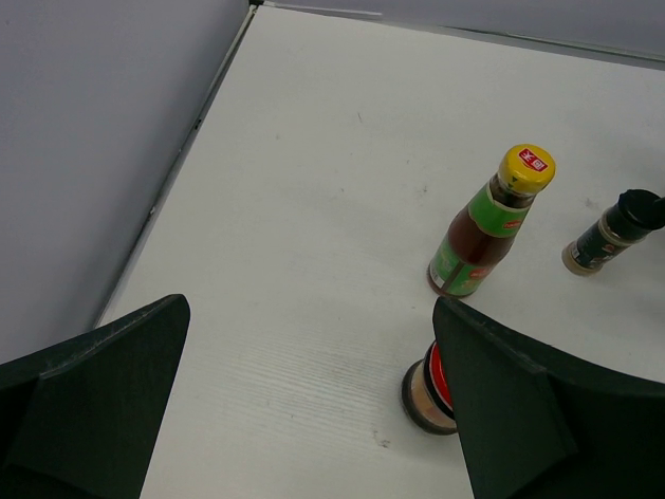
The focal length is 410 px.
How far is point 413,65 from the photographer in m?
0.57

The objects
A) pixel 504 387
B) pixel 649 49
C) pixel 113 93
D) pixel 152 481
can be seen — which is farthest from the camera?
pixel 649 49

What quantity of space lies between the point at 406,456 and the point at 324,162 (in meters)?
0.32

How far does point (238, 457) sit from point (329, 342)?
12.8cm

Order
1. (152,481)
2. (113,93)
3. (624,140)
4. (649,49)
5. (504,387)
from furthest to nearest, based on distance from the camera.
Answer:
1. (649,49)
2. (624,140)
3. (113,93)
4. (152,481)
5. (504,387)

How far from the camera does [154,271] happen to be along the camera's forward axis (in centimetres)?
42.4

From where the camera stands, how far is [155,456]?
1.136ft

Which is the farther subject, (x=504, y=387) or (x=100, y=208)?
(x=100, y=208)

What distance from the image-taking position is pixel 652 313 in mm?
413

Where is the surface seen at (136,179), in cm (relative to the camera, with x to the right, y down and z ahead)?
(-22.7, -8.2, 47.5)

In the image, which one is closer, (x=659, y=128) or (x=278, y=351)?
(x=278, y=351)

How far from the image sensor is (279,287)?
420 mm

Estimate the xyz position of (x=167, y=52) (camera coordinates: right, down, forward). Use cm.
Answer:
(-19.5, -23.4, 48.6)

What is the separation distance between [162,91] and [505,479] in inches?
20.69

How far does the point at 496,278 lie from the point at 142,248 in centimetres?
37.4

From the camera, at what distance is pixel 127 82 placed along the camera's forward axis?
0.43 meters

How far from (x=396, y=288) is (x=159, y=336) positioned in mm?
322

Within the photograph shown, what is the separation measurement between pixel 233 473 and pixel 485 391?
0.31 metres

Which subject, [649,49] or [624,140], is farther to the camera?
[649,49]

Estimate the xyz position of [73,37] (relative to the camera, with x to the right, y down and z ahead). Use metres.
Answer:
(-0.224, -0.184, 0.353)

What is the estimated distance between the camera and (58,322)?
1.306 ft

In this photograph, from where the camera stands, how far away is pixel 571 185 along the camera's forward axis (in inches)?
19.07

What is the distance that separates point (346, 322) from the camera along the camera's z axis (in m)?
0.40
